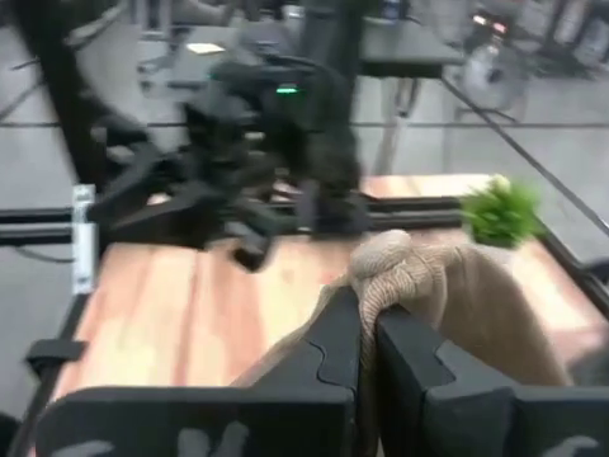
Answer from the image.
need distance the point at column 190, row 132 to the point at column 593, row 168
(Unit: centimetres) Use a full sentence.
distance from the point at column 190, row 132 to the point at column 593, row 168 is roughly 312.8 cm

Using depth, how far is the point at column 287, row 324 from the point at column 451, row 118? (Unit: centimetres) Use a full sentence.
The distance from the point at column 287, row 324 to the point at column 451, row 118 is 310.7 cm.

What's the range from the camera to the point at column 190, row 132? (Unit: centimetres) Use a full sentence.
The camera depth at the point at column 190, row 132 is 34.4 cm.

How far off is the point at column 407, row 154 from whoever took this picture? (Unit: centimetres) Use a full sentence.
The point at column 407, row 154 has a depth from the camera of 275.3 cm.

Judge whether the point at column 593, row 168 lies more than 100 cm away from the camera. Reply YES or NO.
YES.

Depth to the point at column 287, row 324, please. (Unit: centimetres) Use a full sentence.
Seen from the camera, the point at column 287, row 324 lies at a depth of 54.6 cm.

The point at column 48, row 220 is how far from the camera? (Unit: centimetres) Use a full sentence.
The camera depth at the point at column 48, row 220 is 67.4 cm.

